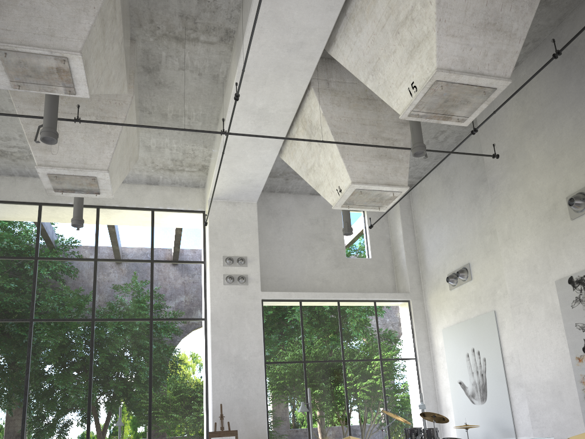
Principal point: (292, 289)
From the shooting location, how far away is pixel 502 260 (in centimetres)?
1107

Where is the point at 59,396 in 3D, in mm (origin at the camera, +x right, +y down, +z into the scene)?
(-10560, 4880, 22762)

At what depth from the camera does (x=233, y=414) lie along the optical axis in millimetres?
12817

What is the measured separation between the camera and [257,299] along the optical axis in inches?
544

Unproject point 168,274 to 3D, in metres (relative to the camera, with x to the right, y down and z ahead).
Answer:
(-8.23, -0.97, 33.23)

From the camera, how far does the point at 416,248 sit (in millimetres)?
15575

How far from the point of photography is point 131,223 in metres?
28.6

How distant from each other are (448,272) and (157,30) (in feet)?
30.6

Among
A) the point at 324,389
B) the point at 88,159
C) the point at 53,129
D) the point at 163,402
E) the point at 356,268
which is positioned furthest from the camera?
the point at 324,389

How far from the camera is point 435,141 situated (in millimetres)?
13384

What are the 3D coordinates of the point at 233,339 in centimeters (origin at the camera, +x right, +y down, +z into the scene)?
(-157, 133, 1334)

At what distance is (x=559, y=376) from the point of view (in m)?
9.48

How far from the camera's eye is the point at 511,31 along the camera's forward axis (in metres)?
6.75

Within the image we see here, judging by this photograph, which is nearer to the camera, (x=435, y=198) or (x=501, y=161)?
(x=501, y=161)

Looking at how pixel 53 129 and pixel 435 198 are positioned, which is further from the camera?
pixel 435 198

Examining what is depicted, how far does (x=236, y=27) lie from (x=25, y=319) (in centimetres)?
888

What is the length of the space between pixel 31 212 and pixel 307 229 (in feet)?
57.5

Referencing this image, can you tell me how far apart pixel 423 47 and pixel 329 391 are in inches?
990

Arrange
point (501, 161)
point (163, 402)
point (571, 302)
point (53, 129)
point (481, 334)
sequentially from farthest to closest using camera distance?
point (163, 402)
point (481, 334)
point (501, 161)
point (571, 302)
point (53, 129)

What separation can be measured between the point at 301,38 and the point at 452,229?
7.23m

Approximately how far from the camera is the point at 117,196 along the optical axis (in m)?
14.4

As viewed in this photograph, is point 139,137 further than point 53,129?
Yes

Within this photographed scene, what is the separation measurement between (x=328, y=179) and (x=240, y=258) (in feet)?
14.5
